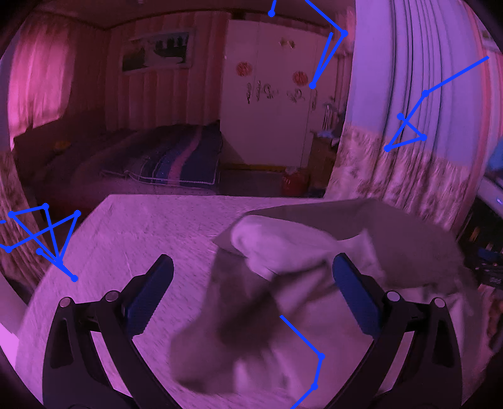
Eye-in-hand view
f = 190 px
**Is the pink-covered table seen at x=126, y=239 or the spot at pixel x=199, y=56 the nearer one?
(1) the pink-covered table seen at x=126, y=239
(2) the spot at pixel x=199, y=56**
1

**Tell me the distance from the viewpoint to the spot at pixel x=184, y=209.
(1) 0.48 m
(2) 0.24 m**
1

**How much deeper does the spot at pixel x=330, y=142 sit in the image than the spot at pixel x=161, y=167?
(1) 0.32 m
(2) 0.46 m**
2

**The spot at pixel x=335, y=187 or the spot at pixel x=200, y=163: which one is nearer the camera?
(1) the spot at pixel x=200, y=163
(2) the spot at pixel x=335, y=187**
2

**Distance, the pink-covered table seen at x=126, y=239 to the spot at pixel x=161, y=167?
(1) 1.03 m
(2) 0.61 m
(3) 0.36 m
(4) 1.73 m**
1

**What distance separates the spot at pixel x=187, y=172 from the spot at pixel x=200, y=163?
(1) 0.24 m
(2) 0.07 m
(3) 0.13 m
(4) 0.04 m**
3

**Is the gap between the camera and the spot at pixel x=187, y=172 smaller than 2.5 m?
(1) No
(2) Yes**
2

